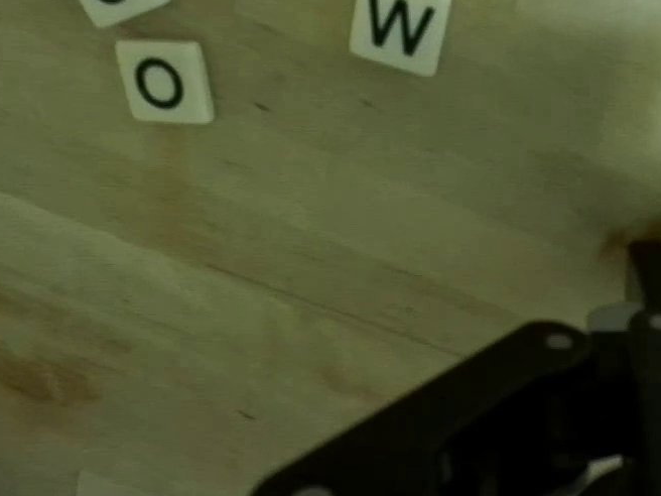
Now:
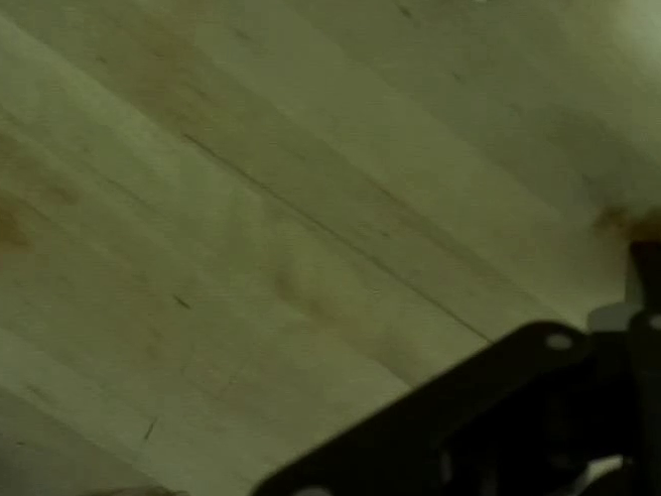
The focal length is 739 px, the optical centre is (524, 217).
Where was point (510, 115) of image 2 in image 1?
[490, 171]
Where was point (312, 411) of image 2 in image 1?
hidden
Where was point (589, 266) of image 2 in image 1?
[608, 292]
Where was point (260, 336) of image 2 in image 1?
[325, 429]
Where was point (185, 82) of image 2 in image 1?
[193, 217]
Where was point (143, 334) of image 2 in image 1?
[221, 452]
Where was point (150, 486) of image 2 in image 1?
out of view
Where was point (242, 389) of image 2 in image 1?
hidden
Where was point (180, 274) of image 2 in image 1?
[238, 390]
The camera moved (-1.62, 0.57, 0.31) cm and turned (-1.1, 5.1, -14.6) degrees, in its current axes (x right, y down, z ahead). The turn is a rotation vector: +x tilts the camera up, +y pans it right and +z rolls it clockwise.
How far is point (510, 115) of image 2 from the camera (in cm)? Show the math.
Same point in image 1: (490, 171)
Lens distortion: small
With the camera's turn undone = (490, 171) rotated by (1.1, -5.1, 14.6) degrees = (439, 141)
Disparity in x = 439 - 510 = -71 px
Pixels from centre = 439 - 524 = -85 px
Depth = (focal length * move right - pixels from centre * move ahead) / disparity = (739 * (-1.62) - (-85) * 0.31) / (-71) = (-1197.18 - (-26.35)) / (-71) = -1170.83 / (-71) = 16.5 cm
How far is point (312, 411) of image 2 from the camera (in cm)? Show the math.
Same point in image 1: hidden, so can't triangulate
Estimated depth ~ 21.7 cm
